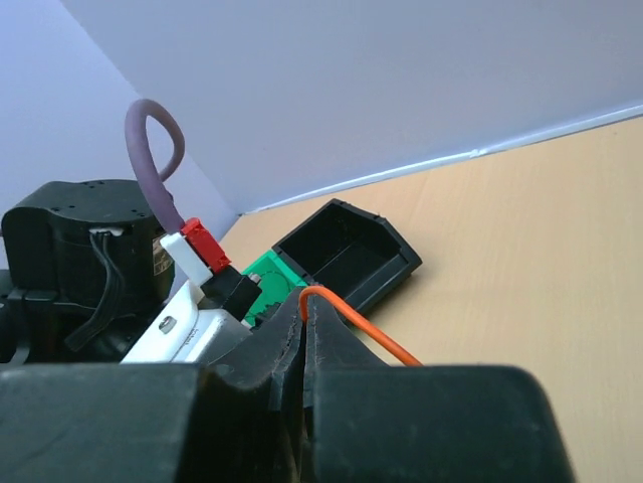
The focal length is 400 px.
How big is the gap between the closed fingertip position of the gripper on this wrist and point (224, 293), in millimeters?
34

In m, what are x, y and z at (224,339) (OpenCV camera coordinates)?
(-0.030, 0.029, 0.121)

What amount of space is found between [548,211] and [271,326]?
443 mm

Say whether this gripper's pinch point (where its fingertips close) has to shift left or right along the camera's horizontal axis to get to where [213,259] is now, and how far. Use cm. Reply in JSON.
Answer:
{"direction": "left", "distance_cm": 3.1}

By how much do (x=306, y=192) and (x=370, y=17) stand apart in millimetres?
394

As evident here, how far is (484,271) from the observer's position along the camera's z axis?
43.1 cm

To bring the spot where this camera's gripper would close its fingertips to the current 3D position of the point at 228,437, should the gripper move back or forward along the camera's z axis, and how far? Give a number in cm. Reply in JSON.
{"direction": "back", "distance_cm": 10.8}

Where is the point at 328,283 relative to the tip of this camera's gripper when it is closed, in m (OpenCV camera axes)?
(0.012, 0.036, 0.418)

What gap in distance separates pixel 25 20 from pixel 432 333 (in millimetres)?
886

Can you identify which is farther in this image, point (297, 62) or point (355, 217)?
point (297, 62)

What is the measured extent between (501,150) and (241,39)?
470 millimetres

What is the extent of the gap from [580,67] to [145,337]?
600 mm

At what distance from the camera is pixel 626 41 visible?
0.469 meters

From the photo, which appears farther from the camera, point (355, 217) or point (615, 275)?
point (355, 217)

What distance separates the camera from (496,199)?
20.23 inches

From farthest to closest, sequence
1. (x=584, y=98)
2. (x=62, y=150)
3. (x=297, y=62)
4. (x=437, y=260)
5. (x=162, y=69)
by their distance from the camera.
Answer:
1. (x=162, y=69)
2. (x=62, y=150)
3. (x=297, y=62)
4. (x=584, y=98)
5. (x=437, y=260)

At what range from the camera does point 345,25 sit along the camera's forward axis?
59.2 centimetres

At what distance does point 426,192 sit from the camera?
0.618 metres

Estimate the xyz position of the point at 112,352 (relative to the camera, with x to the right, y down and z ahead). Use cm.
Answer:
(-10.9, 5.6, 20.2)

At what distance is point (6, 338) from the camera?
198 millimetres

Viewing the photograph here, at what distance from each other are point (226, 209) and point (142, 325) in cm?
84.5

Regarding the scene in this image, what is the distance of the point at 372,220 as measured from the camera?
486 mm

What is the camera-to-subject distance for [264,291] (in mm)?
570

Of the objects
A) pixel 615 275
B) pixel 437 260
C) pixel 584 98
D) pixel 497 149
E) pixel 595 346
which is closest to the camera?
pixel 595 346

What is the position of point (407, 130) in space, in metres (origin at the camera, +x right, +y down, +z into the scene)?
(0.143, -0.193, 0.674)

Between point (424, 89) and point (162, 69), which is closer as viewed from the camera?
point (424, 89)

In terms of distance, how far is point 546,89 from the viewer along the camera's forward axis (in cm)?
54.0
